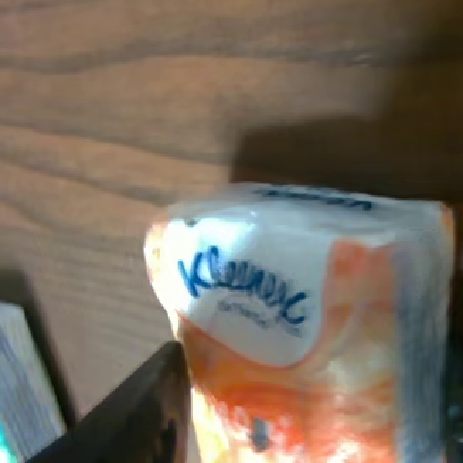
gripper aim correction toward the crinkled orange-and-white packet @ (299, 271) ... 0.0cm right; 3.4cm up.
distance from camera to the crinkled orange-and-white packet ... 6.9cm.
